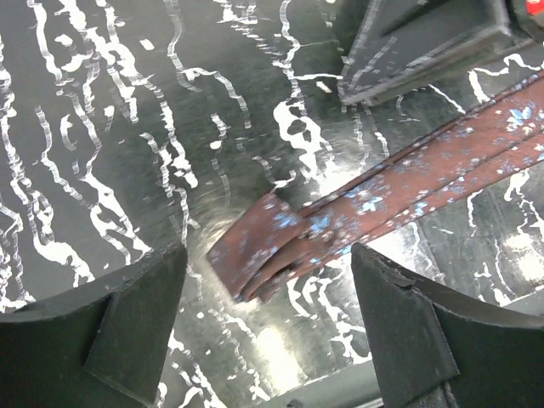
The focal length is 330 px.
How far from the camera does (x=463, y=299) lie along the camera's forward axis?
0.09 meters

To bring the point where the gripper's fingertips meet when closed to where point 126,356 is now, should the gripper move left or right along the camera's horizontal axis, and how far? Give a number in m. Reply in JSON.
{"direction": "left", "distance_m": 0.038}

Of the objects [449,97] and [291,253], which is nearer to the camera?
[291,253]

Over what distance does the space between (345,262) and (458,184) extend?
0.317 ft

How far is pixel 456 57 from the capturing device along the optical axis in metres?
0.13

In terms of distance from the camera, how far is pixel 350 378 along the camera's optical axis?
0.824 feet

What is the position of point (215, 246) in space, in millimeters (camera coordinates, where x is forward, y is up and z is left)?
(226, -27, 39)

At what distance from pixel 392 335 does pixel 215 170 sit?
18.5 cm

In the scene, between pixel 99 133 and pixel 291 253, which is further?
pixel 99 133

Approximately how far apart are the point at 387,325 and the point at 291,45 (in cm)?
21.2

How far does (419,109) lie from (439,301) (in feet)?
0.63

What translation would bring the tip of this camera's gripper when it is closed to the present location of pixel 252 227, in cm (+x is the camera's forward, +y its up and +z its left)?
(6.3, 0.6, 1.1)

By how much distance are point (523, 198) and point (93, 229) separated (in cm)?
32.5

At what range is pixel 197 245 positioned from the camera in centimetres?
25.7

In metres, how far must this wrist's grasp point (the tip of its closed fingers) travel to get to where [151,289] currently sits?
0.06

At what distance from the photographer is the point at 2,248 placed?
0.891 ft

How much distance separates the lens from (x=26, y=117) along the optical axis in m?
0.27

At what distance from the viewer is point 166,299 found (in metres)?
0.12

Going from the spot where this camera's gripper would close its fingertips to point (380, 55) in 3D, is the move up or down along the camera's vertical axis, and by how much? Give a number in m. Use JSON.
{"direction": "up", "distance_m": 0.091}

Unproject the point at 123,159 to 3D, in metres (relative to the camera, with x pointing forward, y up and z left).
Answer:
(0.259, 0.038, 0.118)

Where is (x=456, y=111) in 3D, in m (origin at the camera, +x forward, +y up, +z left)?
(0.236, 0.069, -0.132)

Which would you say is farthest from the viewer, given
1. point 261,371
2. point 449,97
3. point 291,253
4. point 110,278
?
point 261,371

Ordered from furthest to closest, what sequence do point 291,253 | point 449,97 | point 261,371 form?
point 261,371, point 449,97, point 291,253

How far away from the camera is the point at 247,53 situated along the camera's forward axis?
9.75 inches

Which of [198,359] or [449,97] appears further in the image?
[198,359]

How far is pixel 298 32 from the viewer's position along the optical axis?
244mm

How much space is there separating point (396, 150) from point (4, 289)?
1.095ft
